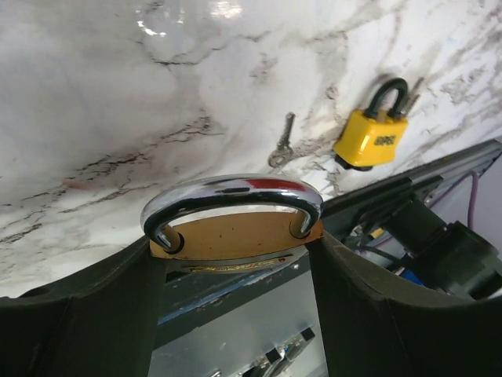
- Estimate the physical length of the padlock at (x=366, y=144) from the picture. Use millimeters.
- It comes to about 68 mm.
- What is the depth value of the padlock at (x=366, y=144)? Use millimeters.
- Its depth is about 219 mm.
